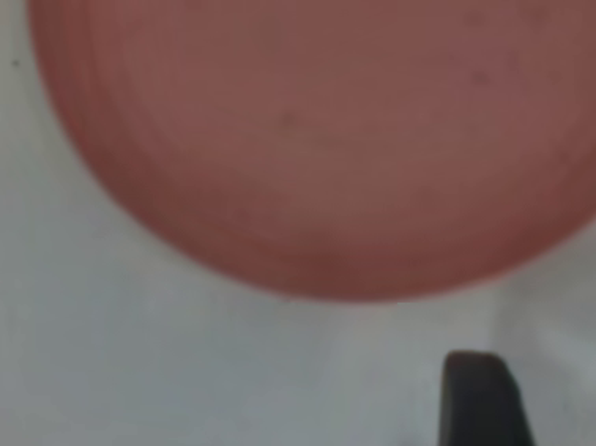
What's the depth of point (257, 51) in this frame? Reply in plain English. Point (257, 51) appears at a camera distance of 292 mm.
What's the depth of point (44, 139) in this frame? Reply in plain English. Point (44, 139) appears at a camera distance of 304 mm.
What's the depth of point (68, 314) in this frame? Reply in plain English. Point (68, 314) appears at a camera distance of 296 mm.
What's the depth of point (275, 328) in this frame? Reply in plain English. Point (275, 328) appears at a camera distance of 285 mm.
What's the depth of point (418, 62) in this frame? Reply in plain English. Point (418, 62) appears at a camera distance of 283 mm.
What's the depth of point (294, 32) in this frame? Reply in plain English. Point (294, 32) appears at a camera distance of 291 mm.
